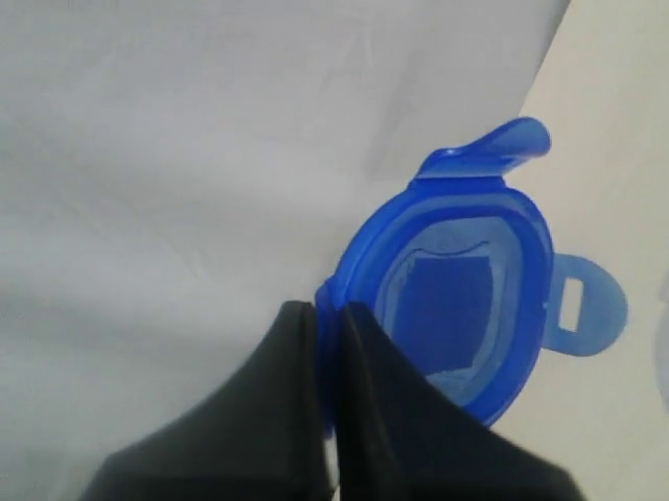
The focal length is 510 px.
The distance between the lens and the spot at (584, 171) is 40.9 cm.
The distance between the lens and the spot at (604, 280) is 35.3 cm.
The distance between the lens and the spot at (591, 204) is 39.3 cm.
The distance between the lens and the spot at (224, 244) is 48.3 cm.
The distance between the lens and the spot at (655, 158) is 35.3 cm.
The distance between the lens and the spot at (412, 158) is 50.0 cm.
